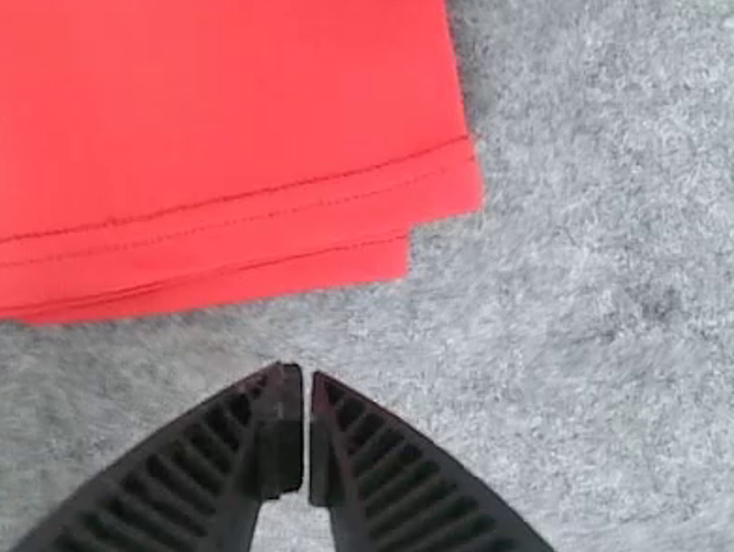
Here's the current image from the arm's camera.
Quick one: depth of the red shirt located at (137, 27)? -> 8.4 in
Quick one: depth of the spot at pixel (342, 306)? -> 10.5 in
Quick one: depth of the spot at pixel (631, 17)? -> 10.2 in
Quick one: depth of the spot at pixel (34, 521)? -> 10.5 in
